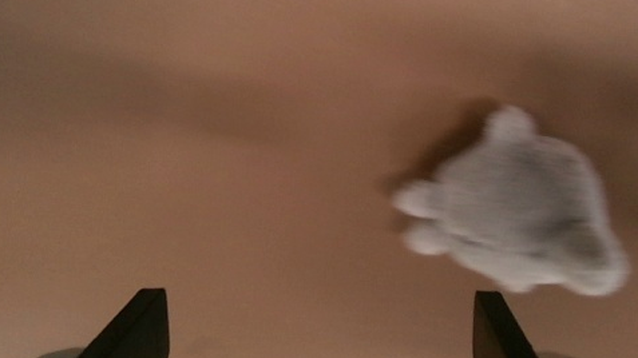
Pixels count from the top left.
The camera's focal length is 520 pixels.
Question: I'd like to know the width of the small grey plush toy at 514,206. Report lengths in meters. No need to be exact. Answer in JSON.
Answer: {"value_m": 0.09}

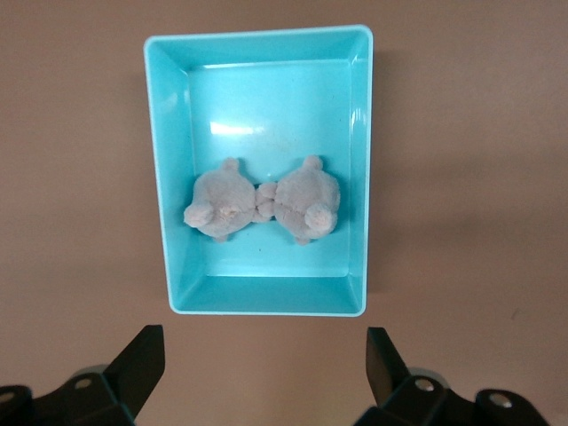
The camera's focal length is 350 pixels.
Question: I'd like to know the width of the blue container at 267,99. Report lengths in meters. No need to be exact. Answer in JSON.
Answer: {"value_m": 0.24}

